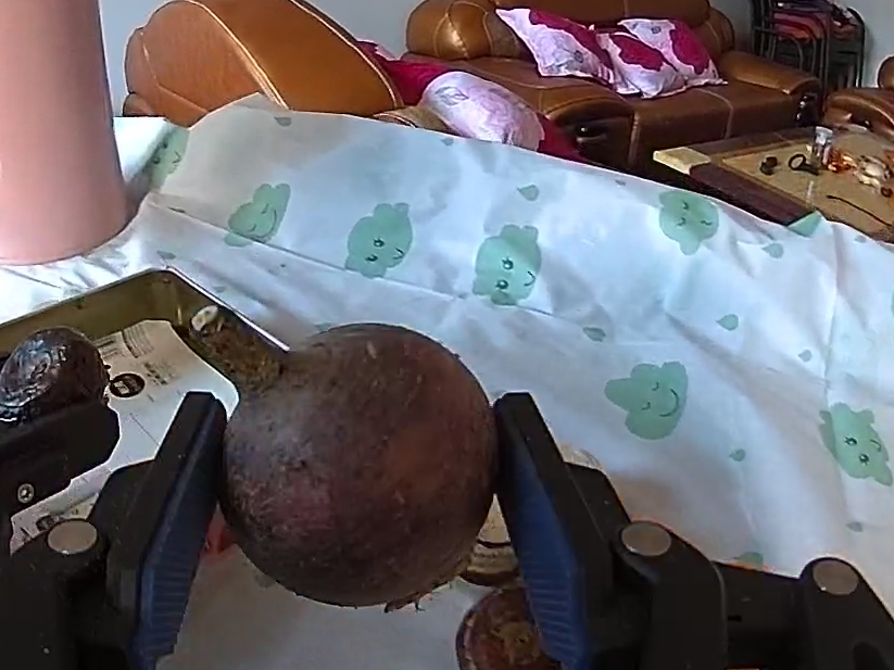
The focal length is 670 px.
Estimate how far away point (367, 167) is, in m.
0.494
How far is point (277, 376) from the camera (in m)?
0.104
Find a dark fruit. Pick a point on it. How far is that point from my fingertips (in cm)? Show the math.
Where the fingertips would meet: at (358, 420), depth ≈ 12.9 cm
Dark fruit: at (360, 466), depth ≈ 9.1 cm
Forward = object depth - fingertip depth = 9.1 - 12.9 = -3.8 cm
Right of the fingertips ≈ 0.0 cm
Down from the fingertips ≈ -0.4 cm
Straight-line distance = sqrt(forward^2 + right^2 + down^2) = sqrt((-3.8)^2 + 0.0^2 + (-0.4)^2) = 3.8 cm
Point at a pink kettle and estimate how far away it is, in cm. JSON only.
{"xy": [40, 191], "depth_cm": 44.2}
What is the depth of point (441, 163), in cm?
48.1
